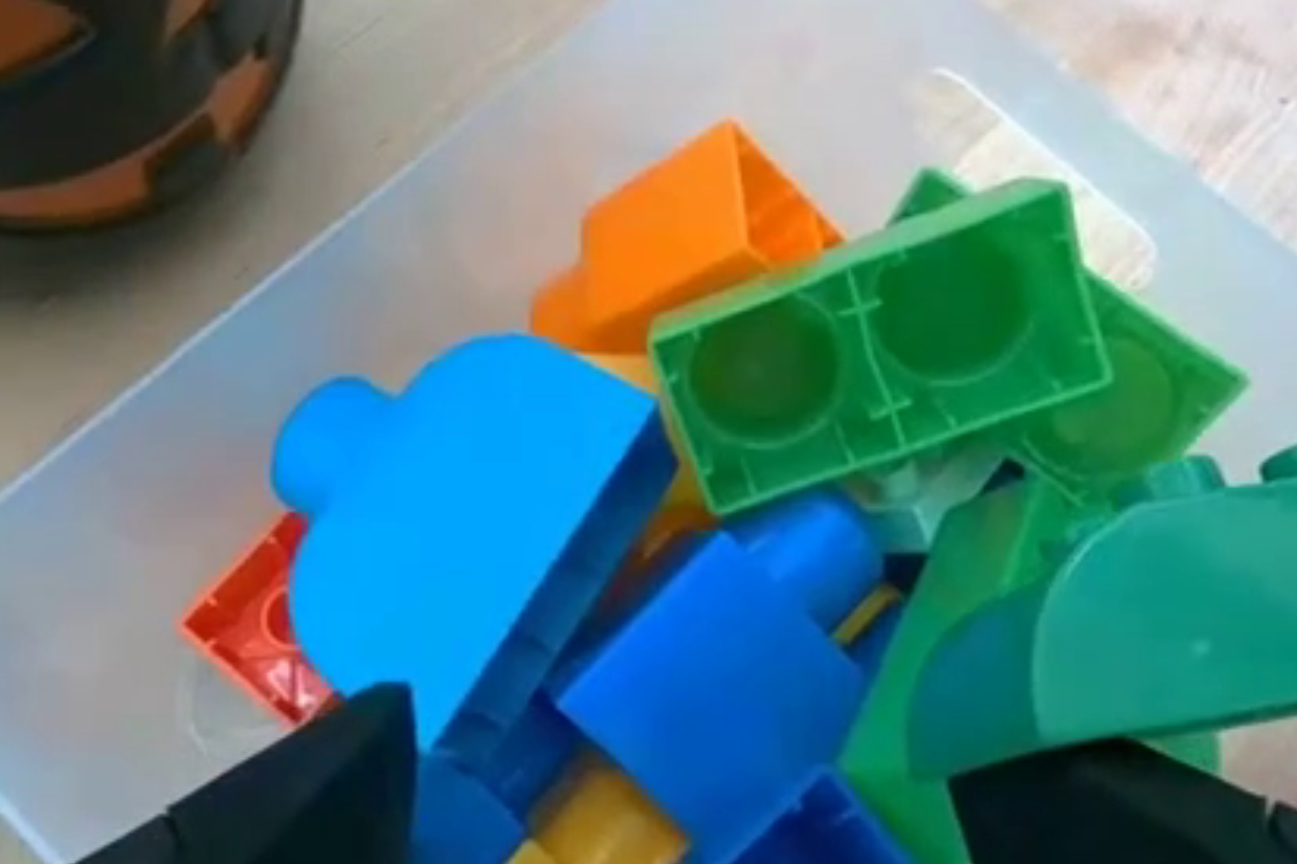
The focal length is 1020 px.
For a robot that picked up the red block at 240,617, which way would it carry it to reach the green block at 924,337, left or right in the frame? right
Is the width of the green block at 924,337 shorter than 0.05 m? yes
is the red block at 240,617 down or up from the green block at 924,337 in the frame down
